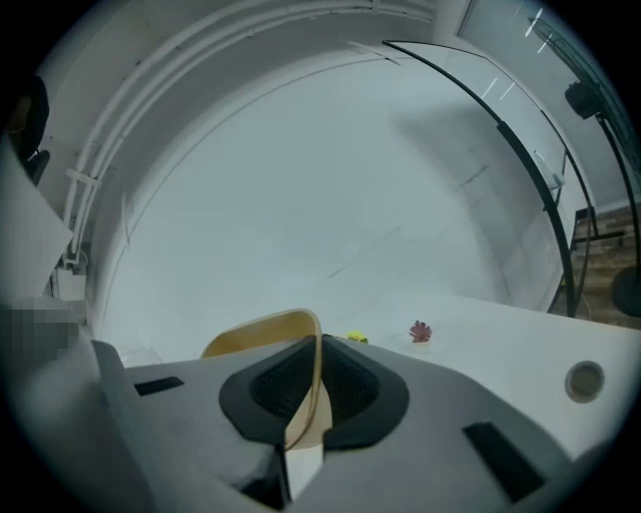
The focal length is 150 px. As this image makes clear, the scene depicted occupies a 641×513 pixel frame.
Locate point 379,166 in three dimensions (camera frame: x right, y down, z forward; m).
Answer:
(0.236, -0.370, 0.535)

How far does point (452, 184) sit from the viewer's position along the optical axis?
1.623 feet

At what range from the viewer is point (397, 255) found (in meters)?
0.50

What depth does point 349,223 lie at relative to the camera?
53.1 centimetres

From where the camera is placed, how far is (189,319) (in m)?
0.59

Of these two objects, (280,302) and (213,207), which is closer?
(280,302)

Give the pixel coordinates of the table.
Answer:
[501,342]

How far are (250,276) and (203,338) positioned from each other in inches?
17.18

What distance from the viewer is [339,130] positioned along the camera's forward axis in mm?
567

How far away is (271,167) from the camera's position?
1.921ft

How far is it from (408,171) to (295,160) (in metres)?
0.47

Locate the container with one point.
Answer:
[261,336]

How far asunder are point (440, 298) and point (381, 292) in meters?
0.24

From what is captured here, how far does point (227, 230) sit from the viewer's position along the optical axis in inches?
23.12

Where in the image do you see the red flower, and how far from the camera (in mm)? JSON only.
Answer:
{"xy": [421, 332], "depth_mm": 329}

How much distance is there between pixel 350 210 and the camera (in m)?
0.53

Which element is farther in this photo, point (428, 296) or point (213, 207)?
point (213, 207)

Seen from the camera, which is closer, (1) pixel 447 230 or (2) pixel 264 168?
(1) pixel 447 230

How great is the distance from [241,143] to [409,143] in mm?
822

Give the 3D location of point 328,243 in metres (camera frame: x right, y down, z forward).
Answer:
(0.025, -0.049, 0.534)
